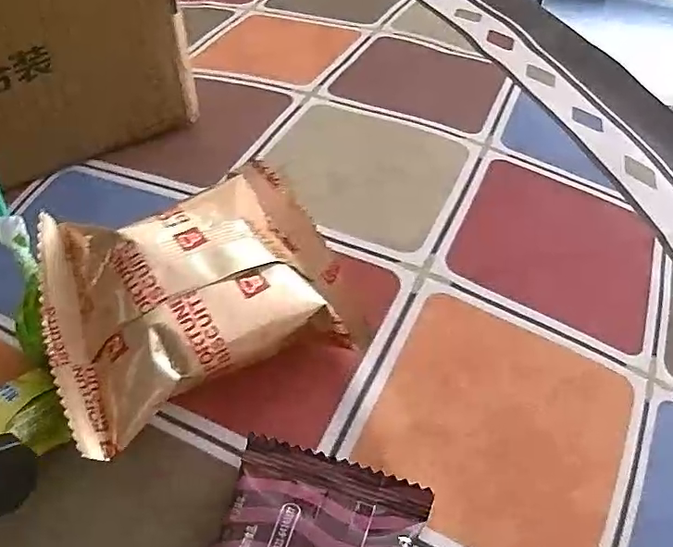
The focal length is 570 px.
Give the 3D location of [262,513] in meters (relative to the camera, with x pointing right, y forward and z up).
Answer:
(-0.016, 0.115, -0.052)

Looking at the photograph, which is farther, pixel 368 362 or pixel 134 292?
pixel 368 362

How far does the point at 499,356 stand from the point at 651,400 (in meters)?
0.05

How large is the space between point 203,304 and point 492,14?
27.5 cm

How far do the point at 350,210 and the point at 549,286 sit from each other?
6.9 cm

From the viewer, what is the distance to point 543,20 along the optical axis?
306mm

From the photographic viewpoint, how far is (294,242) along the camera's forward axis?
146 mm

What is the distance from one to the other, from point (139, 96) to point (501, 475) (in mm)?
179

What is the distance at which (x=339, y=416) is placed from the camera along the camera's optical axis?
0.14m

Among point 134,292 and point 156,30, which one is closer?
point 134,292

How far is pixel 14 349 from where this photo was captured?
0.16 meters

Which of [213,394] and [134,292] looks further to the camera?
[213,394]

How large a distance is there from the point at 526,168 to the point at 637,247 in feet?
0.17

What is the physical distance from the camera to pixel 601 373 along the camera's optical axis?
0.497 feet

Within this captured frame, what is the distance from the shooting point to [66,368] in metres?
0.12

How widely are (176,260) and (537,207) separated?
0.13 m

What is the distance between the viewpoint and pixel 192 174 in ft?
0.68

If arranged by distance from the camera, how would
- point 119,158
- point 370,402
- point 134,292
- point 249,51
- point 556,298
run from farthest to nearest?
point 249,51, point 119,158, point 556,298, point 370,402, point 134,292

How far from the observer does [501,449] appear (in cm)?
13.6

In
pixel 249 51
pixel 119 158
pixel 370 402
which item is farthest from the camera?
pixel 249 51

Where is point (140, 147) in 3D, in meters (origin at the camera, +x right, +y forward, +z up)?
(-0.077, 0.219, 0.054)

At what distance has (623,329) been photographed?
16.2cm

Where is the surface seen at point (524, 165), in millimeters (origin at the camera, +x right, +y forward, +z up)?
(72, 211, 44)
